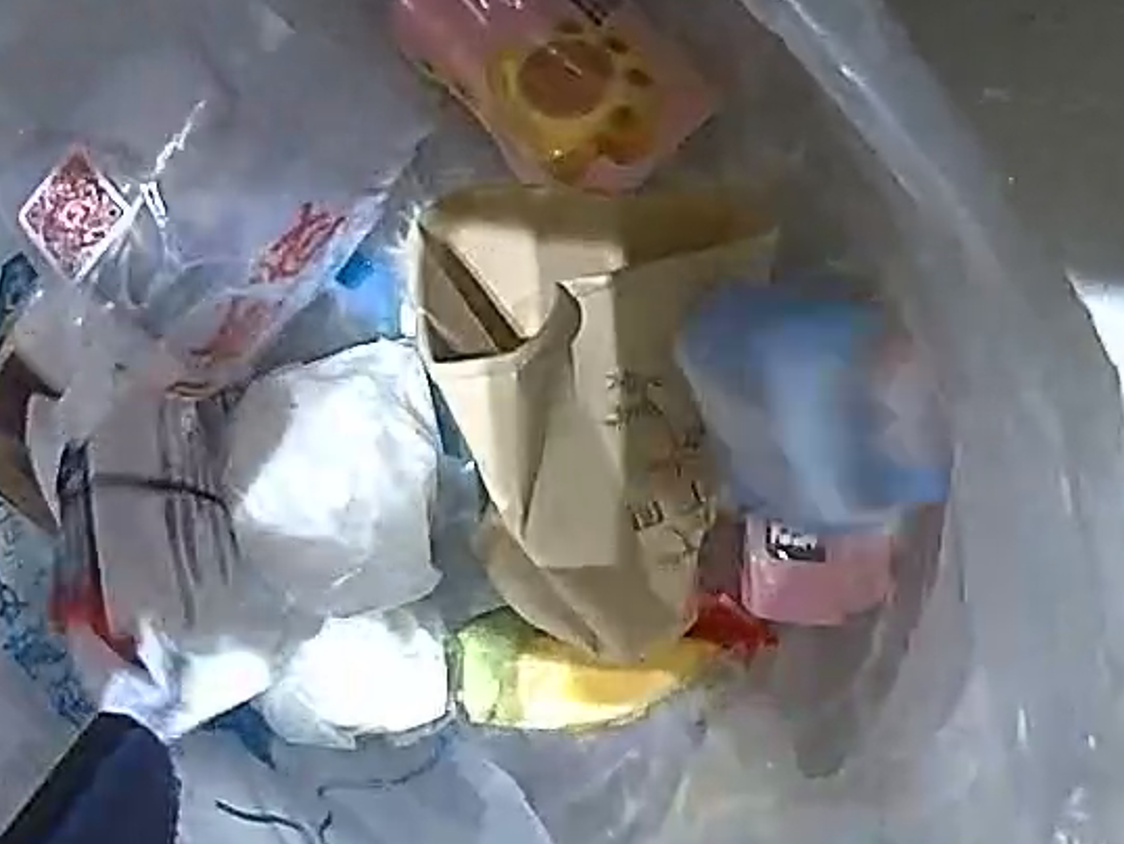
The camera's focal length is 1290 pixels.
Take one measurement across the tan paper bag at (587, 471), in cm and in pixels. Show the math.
Physical size ≈ 8.7 cm
Opposite edges: (582, 645), (596, 196)
Apparent size = √((596 - 582)² + (645 - 196)²) = 449 px
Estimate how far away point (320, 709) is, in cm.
27.9
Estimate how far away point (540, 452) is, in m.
0.233
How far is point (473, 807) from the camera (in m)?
0.284
